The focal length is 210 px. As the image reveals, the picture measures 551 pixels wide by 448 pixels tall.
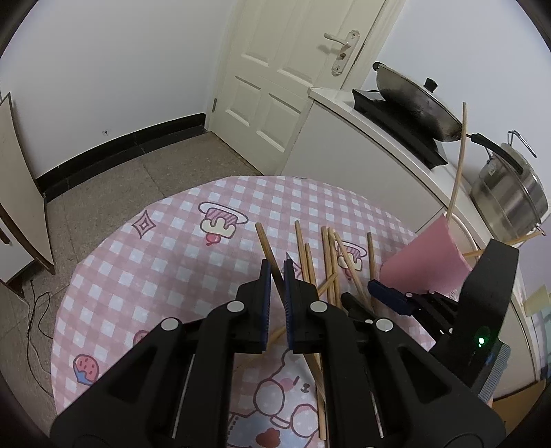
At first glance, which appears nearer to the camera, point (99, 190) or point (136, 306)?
point (136, 306)

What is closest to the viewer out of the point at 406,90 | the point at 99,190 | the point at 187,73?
the point at 406,90

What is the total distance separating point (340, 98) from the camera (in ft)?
1.564

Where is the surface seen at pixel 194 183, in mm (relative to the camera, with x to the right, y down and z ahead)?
(-477, -166, 1153)

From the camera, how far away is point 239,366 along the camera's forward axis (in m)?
0.131

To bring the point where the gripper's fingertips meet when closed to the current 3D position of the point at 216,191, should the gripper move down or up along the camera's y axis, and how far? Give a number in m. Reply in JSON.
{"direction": "up", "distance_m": 0.059}

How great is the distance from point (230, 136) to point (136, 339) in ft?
4.839

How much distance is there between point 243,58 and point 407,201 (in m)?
1.228

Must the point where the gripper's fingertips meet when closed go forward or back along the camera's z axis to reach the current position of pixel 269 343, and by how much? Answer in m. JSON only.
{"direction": "forward", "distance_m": 0.019}

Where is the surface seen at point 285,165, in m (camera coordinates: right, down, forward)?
(0.023, -0.131, 0.587)

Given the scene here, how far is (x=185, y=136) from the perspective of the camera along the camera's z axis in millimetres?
1403

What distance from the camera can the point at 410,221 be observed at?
1.370 ft

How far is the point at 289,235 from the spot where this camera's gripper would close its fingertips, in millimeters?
102

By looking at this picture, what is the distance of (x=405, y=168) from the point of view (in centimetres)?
38.1

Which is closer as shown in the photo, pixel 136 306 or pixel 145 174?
pixel 136 306

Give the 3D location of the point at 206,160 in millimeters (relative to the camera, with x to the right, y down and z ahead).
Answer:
(-467, -343, 1315)

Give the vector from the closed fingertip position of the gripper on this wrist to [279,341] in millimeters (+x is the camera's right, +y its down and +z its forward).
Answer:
(2, 73, 24)

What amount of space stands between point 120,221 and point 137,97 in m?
0.763

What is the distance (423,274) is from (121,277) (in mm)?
284

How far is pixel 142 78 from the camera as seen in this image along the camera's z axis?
0.887 metres

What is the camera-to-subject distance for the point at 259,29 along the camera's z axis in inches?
34.50

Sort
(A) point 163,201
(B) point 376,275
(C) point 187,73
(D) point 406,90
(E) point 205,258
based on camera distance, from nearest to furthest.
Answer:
1. (E) point 205,258
2. (A) point 163,201
3. (B) point 376,275
4. (D) point 406,90
5. (C) point 187,73

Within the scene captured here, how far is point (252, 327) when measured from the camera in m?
0.072

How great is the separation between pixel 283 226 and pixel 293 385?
16.4 cm

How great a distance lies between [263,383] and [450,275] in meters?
0.191

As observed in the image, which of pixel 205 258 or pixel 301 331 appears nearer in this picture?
pixel 301 331

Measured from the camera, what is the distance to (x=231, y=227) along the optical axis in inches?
8.44
